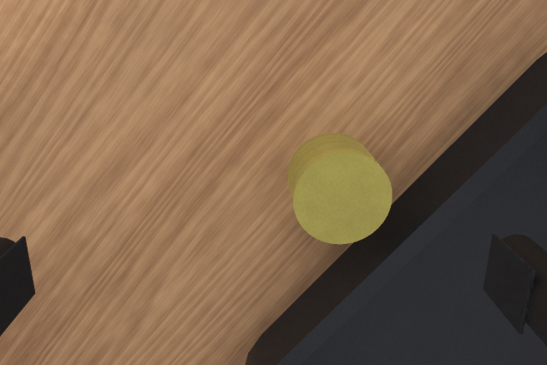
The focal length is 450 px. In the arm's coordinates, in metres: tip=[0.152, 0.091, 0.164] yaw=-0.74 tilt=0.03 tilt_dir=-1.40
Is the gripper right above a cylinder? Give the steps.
Cylinder: at (338, 189)
Where the gripper would land: (257, 161)
Gap right in the image ~ 0.028 m
Gap up in the image ~ -0.001 m
Image right, in the arm's axes = (cos(yaw), sin(yaw)) = (cos(-0.74), sin(-0.74)) = (0.738, -0.674)
Image up, in the arm's axes = (-sin(yaw), cos(yaw)) = (0.674, 0.738)
Move = gap right * image right + gap up * image up = 0.028 * (0.738, -0.674) + (-0.001) * (0.674, 0.738) = (0.020, -0.020) m
Target = tip + move = (0.152, 0.091) + (0.020, -0.020) = (0.172, 0.071) m
Length of the move = sqrt(0.020**2 + (-0.020)**2) = 0.028 m
Lined up (within 0.02 m)? 0.028 >= 0.02, so no
